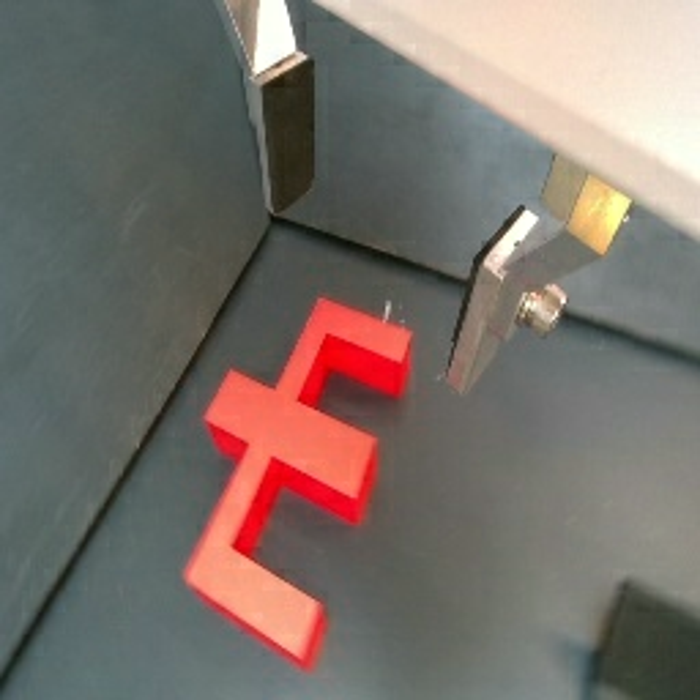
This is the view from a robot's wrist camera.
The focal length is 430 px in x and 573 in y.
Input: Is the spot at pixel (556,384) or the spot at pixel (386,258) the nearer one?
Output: The spot at pixel (556,384).
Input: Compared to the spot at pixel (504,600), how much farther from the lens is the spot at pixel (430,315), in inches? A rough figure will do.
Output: 4 inches.
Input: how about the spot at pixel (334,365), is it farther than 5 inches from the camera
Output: Yes.
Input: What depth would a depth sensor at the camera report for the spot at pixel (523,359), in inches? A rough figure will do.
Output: 12 inches.
